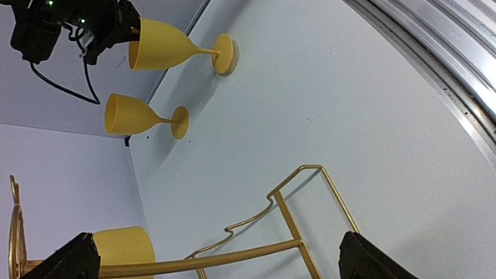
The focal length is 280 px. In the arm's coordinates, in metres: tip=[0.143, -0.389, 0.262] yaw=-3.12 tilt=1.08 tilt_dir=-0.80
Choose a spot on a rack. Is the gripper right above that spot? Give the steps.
Rack: pixel (237, 255)
Spot straight below the gripper: (412, 195)
Offset right in the picture ≈ -0.122 m
Offset up in the picture ≈ -0.044 m
Picture right, in the arm's axes = (cos(yaw), sin(yaw)) = (cos(-3.12), sin(-3.12)) = (-1.000, -0.022)
Picture up, in the arm's axes = (-sin(yaw), cos(yaw)) = (0.022, -1.000)
Move = offset right × picture right + offset up × picture up = -0.122 × (-1.000, -0.022) + (-0.044) × (0.022, -1.000) = (0.121, 0.047) m
Goal = tip + move = (0.143, -0.389) + (0.121, 0.047) = (0.264, -0.342) m
Length of the move = √(0.121² + 0.047²) = 0.130 m
Lined up (within 0.02 m)? 0.130 ≥ 0.02, so no
